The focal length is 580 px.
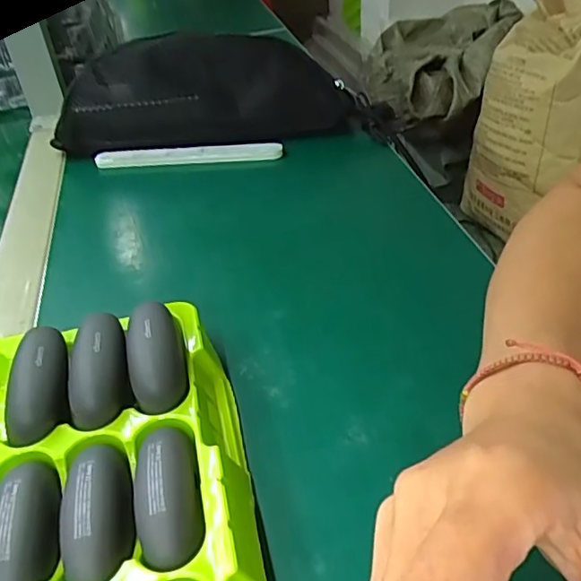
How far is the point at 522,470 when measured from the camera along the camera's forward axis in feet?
0.47

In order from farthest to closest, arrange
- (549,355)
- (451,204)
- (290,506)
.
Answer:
(451,204)
(290,506)
(549,355)

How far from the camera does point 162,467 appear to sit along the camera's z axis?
0.24 metres

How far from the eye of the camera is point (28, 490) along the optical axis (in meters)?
0.24

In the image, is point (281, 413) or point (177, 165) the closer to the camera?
point (281, 413)

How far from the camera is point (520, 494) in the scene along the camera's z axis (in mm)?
136

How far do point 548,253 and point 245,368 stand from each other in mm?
174

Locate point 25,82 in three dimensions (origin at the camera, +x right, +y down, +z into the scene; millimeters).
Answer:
(-282, -221, 612)

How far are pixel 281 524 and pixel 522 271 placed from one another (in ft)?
0.57

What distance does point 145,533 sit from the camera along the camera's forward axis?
8.78 inches

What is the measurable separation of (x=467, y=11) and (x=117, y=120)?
4.624 feet

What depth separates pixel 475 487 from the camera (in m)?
0.14

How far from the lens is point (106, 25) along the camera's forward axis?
0.85 m

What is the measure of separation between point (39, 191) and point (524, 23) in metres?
1.15

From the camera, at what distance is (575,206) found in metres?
0.33

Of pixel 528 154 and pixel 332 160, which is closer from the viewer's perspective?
pixel 332 160

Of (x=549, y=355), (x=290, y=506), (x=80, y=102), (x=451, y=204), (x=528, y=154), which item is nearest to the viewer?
(x=549, y=355)

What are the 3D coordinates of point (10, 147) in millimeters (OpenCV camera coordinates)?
(-344, -176, 707)

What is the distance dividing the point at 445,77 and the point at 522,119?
311 mm

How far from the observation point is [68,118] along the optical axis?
0.53 metres

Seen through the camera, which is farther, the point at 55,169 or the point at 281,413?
the point at 55,169

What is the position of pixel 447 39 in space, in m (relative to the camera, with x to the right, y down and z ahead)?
(0.431, -0.687, 1.577)

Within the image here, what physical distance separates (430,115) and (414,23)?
0.34 metres
